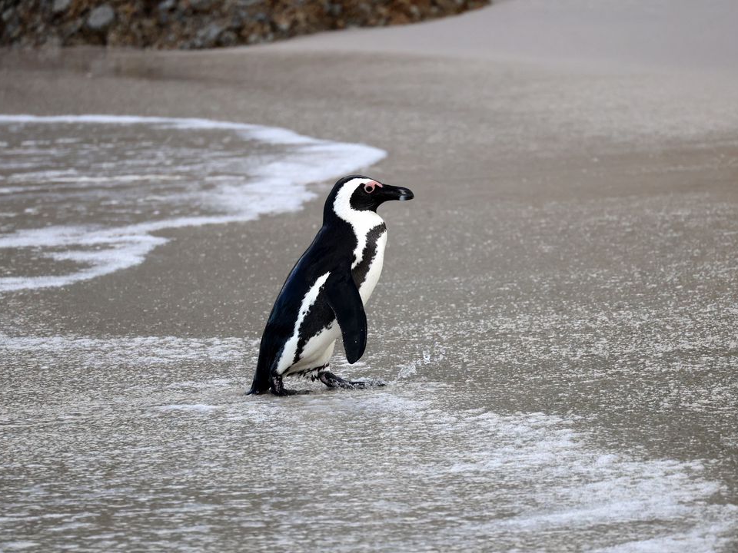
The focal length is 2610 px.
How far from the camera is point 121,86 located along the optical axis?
25.8 meters

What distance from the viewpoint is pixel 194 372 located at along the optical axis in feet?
25.9

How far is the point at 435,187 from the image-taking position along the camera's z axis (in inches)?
575

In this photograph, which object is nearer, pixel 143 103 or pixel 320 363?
pixel 320 363

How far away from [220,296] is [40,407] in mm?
2722

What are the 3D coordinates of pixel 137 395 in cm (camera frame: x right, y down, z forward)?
(-66, 34, 742)

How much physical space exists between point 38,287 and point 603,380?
3.72 m

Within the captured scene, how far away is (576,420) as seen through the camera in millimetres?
6639

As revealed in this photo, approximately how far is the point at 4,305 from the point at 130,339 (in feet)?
4.13

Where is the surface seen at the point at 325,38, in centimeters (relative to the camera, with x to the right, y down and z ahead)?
(-50, -274, 2995)

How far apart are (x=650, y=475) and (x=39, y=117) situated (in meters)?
17.0

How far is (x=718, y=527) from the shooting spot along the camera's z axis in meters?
5.15

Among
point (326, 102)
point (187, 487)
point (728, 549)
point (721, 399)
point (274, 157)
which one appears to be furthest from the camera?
point (326, 102)

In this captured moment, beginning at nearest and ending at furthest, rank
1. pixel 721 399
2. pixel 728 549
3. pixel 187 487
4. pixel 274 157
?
pixel 728 549 < pixel 187 487 < pixel 721 399 < pixel 274 157

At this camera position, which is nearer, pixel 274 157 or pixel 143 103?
pixel 274 157

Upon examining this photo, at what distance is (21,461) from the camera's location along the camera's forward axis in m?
6.30

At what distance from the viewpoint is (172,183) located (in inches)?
620

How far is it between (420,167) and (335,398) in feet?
29.0

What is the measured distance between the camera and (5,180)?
53.6 feet

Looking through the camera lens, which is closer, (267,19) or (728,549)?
(728,549)

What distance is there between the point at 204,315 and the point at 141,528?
13.3ft

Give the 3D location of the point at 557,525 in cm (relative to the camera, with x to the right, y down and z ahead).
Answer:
(38, 50, 524)

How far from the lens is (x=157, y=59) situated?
30570 millimetres
